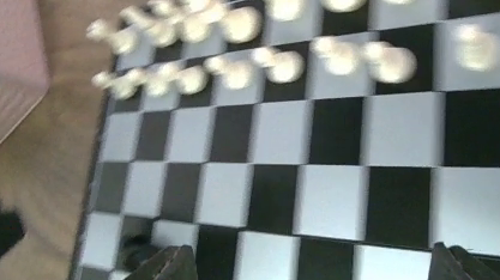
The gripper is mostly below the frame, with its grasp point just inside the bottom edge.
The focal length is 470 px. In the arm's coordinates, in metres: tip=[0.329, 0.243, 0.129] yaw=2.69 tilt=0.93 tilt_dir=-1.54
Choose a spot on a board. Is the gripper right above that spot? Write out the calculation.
Board: at (311, 189)
Where the gripper would land: (451, 276)
Offset right in the picture ≈ -0.060 m
Offset up in the picture ≈ 0.037 m
Picture right, in the arm's axes = (cos(yaw), sin(yaw)) = (cos(2.69), sin(2.69)) = (-0.900, 0.436)
Picture up, in the arm's axes = (-sin(yaw), cos(yaw)) = (-0.436, -0.900)
Move = offset right × picture right + offset up × picture up = -0.060 × (-0.900, 0.436) + 0.037 × (-0.436, -0.900) = (0.038, -0.059) m
Goal = tip + move = (0.329, 0.243) + (0.038, -0.059) = (0.367, 0.184) m
Length of the move = √(0.038² + (-0.059)²) = 0.070 m
Lined up (within 0.02 m)? 0.070 ≥ 0.02, so no
